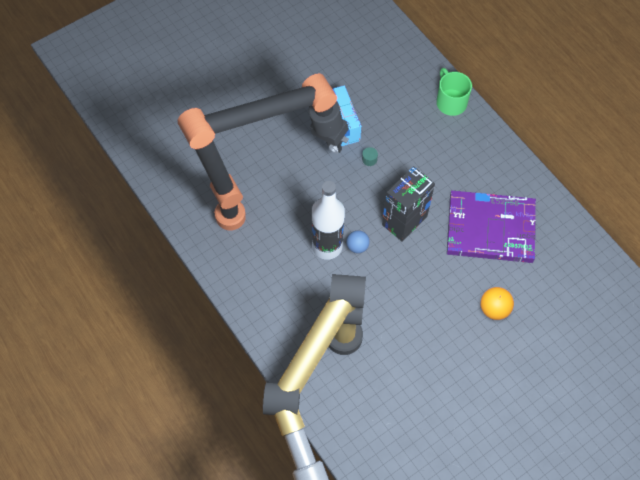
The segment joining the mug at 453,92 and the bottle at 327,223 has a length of 0.63 metres.
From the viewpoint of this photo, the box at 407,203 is 2.27 metres away.
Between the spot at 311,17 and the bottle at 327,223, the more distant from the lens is the spot at 311,17.
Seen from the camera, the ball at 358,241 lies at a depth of 2.36 metres.
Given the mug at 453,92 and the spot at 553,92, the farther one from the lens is the spot at 553,92.
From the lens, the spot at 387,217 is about 2.38 metres away.
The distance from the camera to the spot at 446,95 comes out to 2.51 metres.
